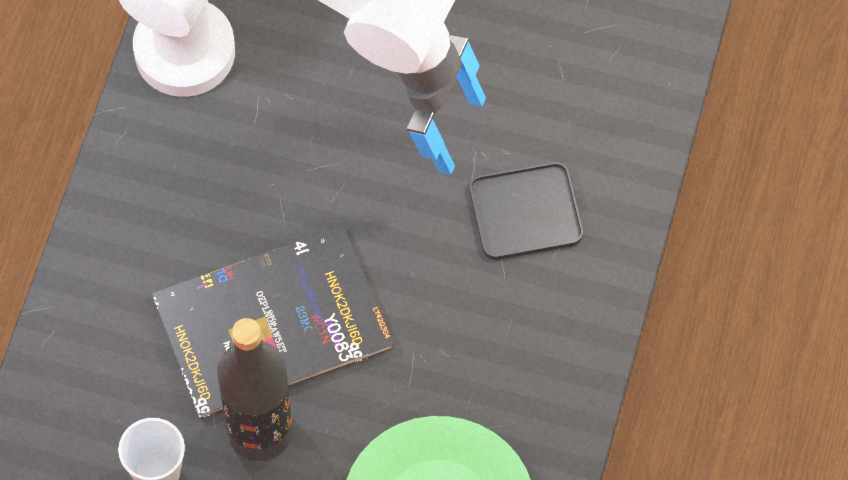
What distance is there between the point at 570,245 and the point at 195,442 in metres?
0.504

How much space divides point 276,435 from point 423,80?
435 millimetres

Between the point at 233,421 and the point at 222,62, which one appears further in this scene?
the point at 222,62

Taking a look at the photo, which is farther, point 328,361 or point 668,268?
point 668,268

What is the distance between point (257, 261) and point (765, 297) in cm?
104.2

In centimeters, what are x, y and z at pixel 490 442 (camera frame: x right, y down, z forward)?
(7.6, 23.3, 331.3)

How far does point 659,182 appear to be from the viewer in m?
3.470

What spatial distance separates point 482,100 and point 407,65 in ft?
0.812

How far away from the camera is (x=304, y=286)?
339.8 centimetres

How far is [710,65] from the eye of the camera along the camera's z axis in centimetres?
353.5

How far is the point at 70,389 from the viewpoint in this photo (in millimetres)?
3358

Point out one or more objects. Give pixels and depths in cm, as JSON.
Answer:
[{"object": "book", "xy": [289, 306], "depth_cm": 338.7}, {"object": "bottle", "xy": [255, 394], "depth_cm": 314.4}]

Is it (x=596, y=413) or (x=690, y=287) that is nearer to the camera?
(x=596, y=413)

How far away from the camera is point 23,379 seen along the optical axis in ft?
11.035

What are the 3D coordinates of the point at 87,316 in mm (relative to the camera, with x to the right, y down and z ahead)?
(-396, 90, 3396)

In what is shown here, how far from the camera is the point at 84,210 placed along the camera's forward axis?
3.452m

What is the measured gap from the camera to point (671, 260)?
13.816 feet

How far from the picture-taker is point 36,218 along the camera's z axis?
4235mm
